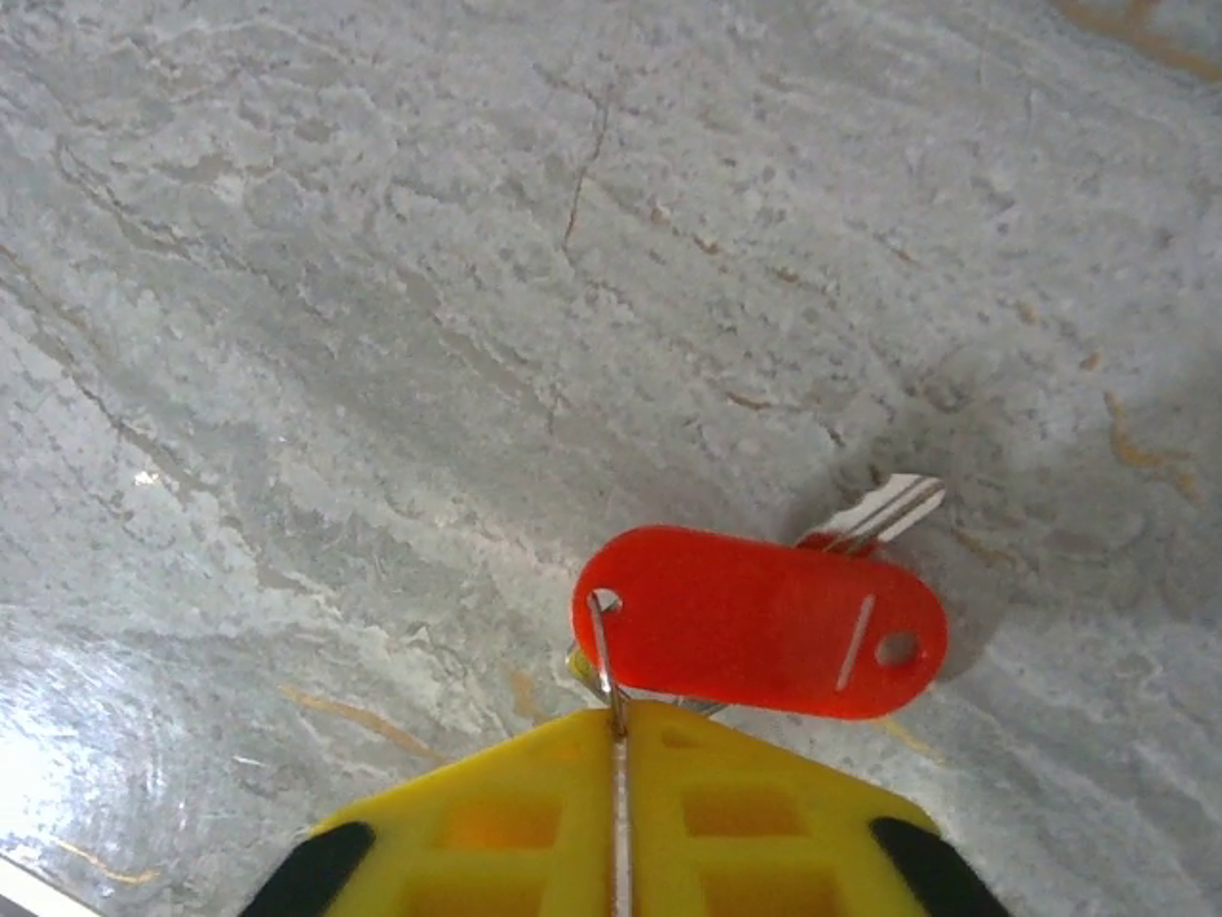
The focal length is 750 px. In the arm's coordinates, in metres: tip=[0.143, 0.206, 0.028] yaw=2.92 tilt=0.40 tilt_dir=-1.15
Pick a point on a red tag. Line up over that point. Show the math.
Red tag: at (764, 621)
Spot straight below the gripper: (648, 688)
Gap right in the picture ≈ 0.017 m
Gap up in the picture ≈ 0.015 m
Picture right, in the arm's axes = (cos(yaw), sin(yaw)) = (cos(2.92), sin(2.92)) = (-0.976, 0.220)
Picture up, in the arm's axes = (-sin(yaw), cos(yaw)) = (-0.220, -0.976)
Move = gap right · picture right + gap up · picture up = 0.017 · (-0.976, 0.220) + 0.015 · (-0.220, -0.976) = (-0.020, -0.011) m
New position = tip + move = (0.143, 0.206) + (-0.020, -0.011) = (0.123, 0.195) m
Length of the move = √((-0.020)² + (-0.011)²) = 0.023 m
Already lined up (within 0.02 m)? 0.023 ≥ 0.02, so no
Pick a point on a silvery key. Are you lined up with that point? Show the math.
Silvery key: at (890, 507)
Spot straight below the gripper: (648, 688)
Gap right in the picture ≈ 0.032 m
Gap up in the picture ≈ 0.029 m
Picture right, in the arm's axes = (cos(yaw), sin(yaw)) = (cos(2.92), sin(2.92)) = (-0.976, 0.220)
Picture up, in the arm's axes = (-sin(yaw), cos(yaw)) = (-0.220, -0.976)
Move = gap right · picture right + gap up · picture up = 0.032 · (-0.976, 0.220) + 0.029 · (-0.220, -0.976) = (-0.038, -0.021) m
New position = tip + move = (0.143, 0.206) + (-0.038, -0.021) = (0.105, 0.185) m
Length of the move = √((-0.038)² + (-0.021)²) = 0.043 m
Lined up (within 0.02 m)? 0.043 ≥ 0.02, so no
